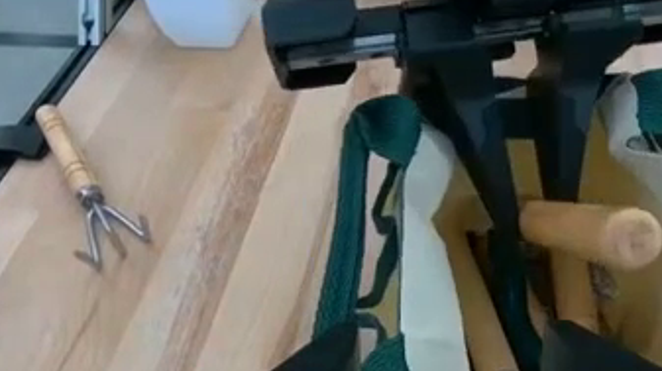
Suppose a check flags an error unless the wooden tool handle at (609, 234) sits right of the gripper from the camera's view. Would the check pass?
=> Yes.
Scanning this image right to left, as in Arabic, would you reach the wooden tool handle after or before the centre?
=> Before.
